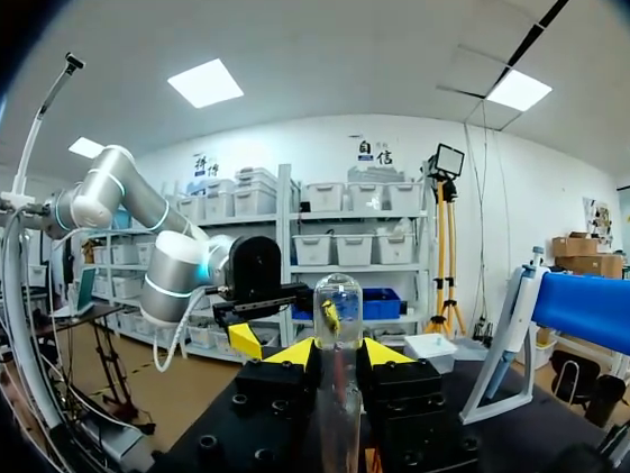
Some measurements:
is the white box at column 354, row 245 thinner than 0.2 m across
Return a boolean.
false
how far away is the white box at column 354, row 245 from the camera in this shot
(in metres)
1.74 m
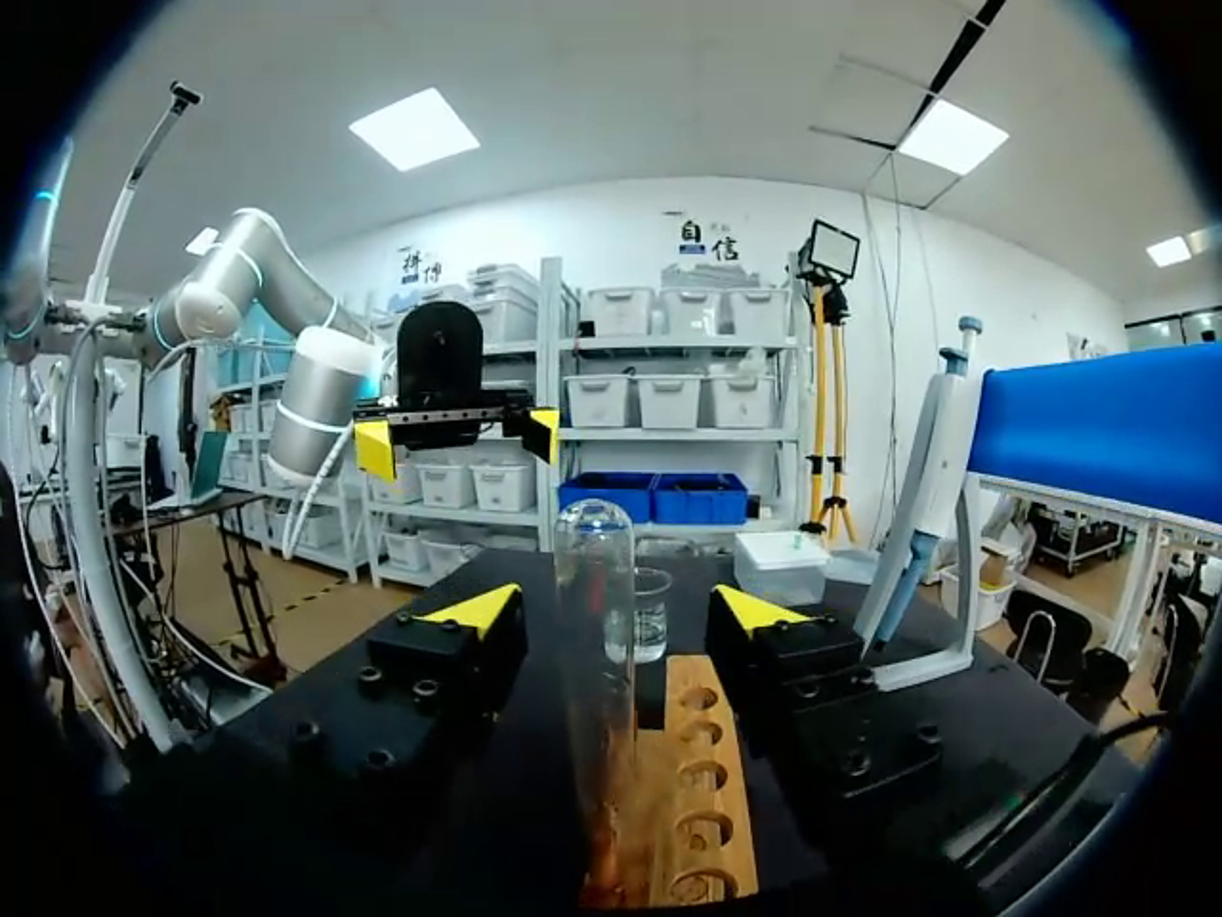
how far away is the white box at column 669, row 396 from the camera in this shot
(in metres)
1.70 m
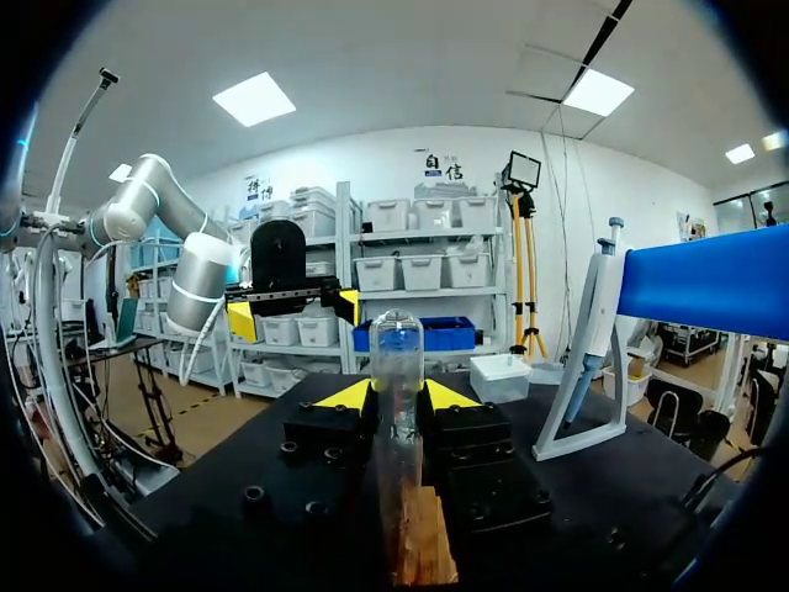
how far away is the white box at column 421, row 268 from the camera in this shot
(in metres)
1.71 m
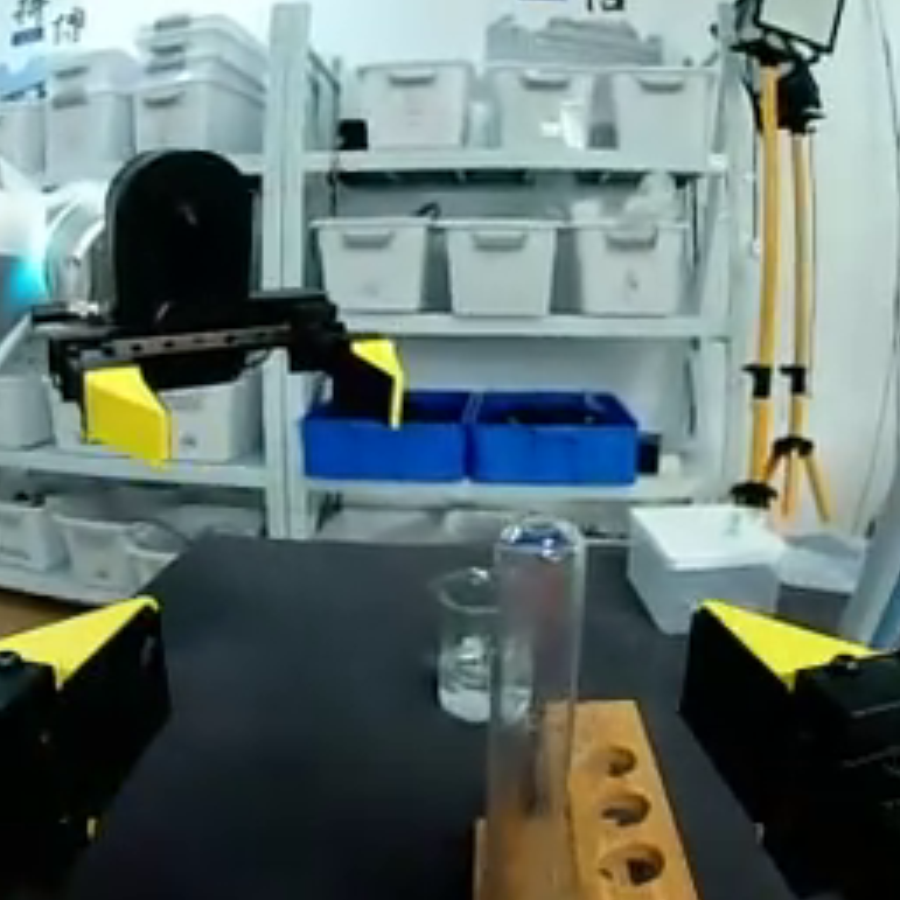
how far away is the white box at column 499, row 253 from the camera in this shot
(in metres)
1.75 m
